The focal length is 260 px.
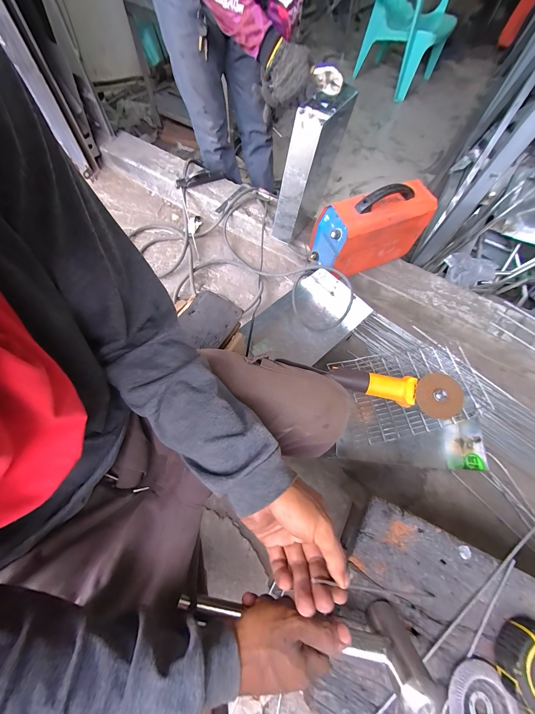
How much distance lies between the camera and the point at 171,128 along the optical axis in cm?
169.8

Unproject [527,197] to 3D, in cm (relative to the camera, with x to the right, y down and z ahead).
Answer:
(125.1, -76.4, 123.4)

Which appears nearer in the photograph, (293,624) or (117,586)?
(293,624)

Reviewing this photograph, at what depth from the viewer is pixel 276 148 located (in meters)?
1.741

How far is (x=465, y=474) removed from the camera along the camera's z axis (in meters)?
0.754

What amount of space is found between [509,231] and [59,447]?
1.854 meters

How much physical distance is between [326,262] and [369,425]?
53.9cm

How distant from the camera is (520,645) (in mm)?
292

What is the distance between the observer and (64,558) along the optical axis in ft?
1.006

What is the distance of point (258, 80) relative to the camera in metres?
0.709

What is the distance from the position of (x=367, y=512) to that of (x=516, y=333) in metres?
0.863

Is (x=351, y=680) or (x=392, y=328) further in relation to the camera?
(x=392, y=328)

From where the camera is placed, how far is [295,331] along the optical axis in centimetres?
82.0

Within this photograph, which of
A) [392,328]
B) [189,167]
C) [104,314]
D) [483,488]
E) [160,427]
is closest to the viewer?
[104,314]

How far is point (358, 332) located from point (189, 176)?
0.884 meters

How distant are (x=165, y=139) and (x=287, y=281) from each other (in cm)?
155.5

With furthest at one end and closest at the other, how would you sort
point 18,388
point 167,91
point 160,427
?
point 167,91, point 160,427, point 18,388

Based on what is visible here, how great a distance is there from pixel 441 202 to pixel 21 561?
2.050 m

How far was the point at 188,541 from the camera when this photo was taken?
1.029ft

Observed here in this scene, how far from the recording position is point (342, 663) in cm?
30.8

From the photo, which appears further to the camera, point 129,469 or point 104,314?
point 129,469

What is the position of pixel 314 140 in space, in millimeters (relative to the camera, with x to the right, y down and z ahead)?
(114, -518, 616)

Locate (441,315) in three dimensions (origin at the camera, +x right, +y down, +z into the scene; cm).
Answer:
(59.2, -14.1, 87.3)
